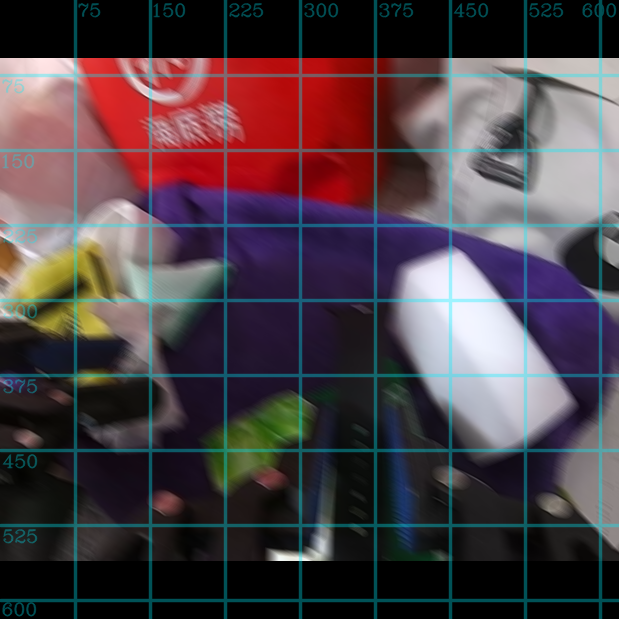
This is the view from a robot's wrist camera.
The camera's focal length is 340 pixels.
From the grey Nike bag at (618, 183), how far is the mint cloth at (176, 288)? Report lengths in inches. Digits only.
9.9
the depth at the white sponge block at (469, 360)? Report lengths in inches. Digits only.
4.2
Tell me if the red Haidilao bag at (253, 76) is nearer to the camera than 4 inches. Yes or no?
No.
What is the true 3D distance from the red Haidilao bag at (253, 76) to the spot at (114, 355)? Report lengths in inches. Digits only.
6.6
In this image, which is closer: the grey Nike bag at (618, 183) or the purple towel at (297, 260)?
grey Nike bag
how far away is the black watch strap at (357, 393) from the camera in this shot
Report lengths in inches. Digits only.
5.0
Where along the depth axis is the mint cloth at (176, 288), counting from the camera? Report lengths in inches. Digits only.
8.0
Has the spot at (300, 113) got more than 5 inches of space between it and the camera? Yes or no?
Yes.
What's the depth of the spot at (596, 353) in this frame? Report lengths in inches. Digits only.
4.3
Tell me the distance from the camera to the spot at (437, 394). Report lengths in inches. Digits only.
5.3
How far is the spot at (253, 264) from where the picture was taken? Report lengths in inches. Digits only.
8.9
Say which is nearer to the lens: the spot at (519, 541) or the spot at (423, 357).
spot at (519, 541)
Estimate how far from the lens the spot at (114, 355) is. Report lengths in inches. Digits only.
6.4
